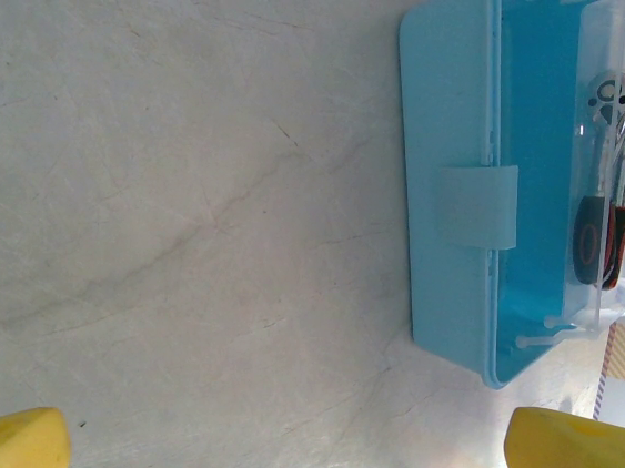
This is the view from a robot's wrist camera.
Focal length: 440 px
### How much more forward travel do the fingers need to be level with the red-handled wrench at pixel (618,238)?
9.4 inches forward.

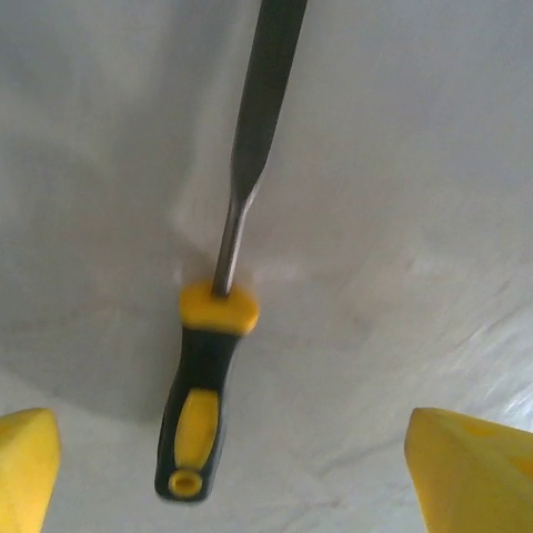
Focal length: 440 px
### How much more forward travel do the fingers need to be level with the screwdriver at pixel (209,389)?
0.3 inches forward.

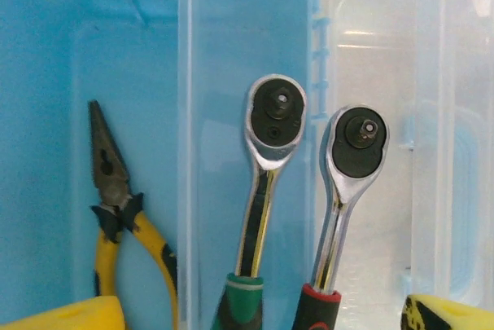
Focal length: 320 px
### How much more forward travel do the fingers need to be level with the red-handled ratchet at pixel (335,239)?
2.0 inches forward.

